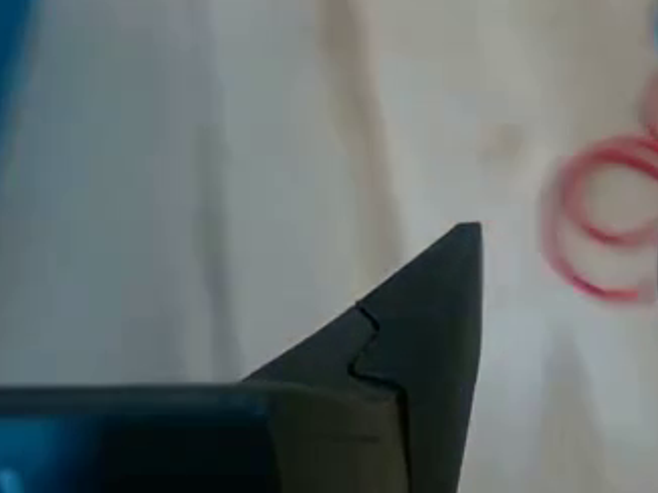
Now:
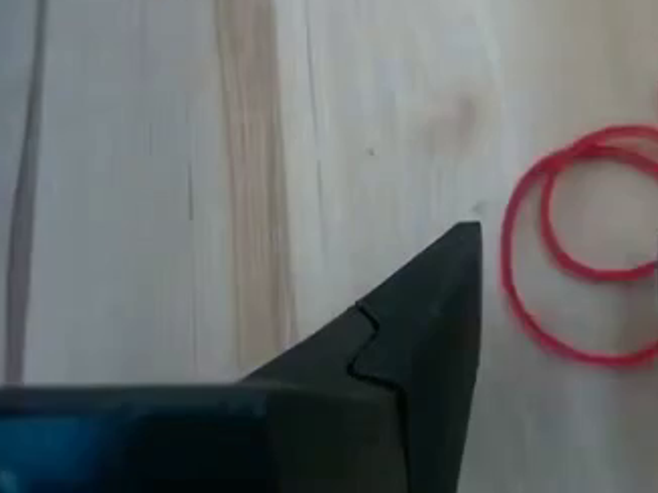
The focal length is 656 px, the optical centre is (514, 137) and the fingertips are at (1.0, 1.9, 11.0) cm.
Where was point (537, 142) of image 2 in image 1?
[560, 153]
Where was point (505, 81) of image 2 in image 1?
[534, 113]
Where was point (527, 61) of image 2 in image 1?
[547, 98]
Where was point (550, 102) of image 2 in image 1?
[565, 125]
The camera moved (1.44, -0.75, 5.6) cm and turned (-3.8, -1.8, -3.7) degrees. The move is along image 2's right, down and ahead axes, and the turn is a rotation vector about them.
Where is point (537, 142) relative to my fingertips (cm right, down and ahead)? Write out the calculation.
In image 1: (560, 153)
Lens distortion: small
Corrected for the turn = (560, 153) rotated by (3.8, 1.8, 3.7) degrees = (581, 113)
Shift in x = 581 − 537 = 44 px
Pixels from centre = 581 − 514 = 67 px
Depth = (focal length × move right − pixels from centre × move ahead) ÷ shift = (656 × 1.44 − 67 × 5.6) ÷ 44 = (944.64 − 375.2) ÷ 44 = 569.44 ÷ 44 = 12.9 cm
Right of the camera = (x − centre x) × depth ÷ focal length = (537 − 514) × 12.9 ÷ 656 = 0.5 cm
Down from the camera = (y − centre y) × depth ÷ focal length = (142 − 137) × 12.9 ÷ 656 = 0.1 cm
From the fingertips = (right, down, depth) − fingertips = (0.5, 0.1, 12.9) − (1.0, 1.9, 11.0) = (-0.5, -1.8, 1.9) cm
Between the fingers? no
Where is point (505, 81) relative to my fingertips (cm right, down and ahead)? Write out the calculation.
In image 1: (534, 113)
Lens distortion: small
Corrected for the turn = (534, 113) rotated by (3.8, 1.8, 3.7) degrees = (558, 71)
Shift in x = 558 − 505 = 53 px
Pixels from centre = 558 − 514 = 44 px
Depth = (focal length × move right − pixels from centre × move ahead) ÷ shift = (656 × 1.44 − 44 × 5.6) ÷ 53 = (944.64 − 246.4) ÷ 53 = 698.24 ÷ 53 = 13.2 cm
Right of the camera = (x − centre x) × depth ÷ focal length = (505 − 514) × 13.2 ÷ 656 = -0.2 cm
Down from the camera = (y − centre y) × depth ÷ focal length = (81 − 137) × 13.2 ÷ 656 = -1.1 cm
From the fingertips = (right, down, depth) − fingertips = (-0.2, -1.1, 13.2) − (1.0, 1.9, 11.0) = (-1.2, -3.0, 2.2) cm
Between the fingers? no
